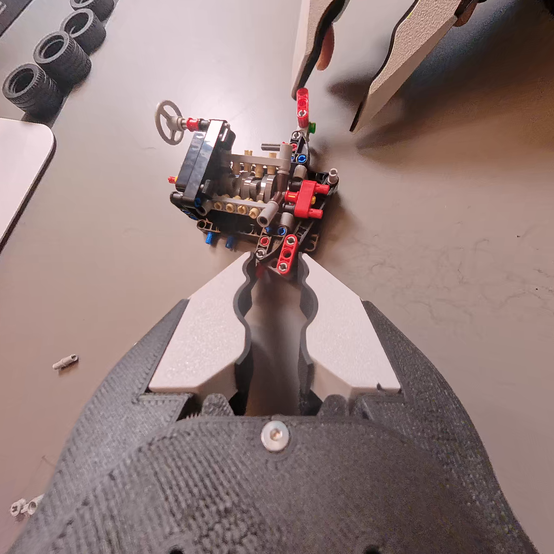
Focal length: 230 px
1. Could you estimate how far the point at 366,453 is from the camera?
4.8cm.
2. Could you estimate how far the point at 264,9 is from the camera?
21.8cm.
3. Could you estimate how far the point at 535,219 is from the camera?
13.6cm.
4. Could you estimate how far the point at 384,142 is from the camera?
16.5cm.
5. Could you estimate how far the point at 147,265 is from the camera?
17.7cm.
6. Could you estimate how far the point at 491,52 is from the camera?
16.6cm.
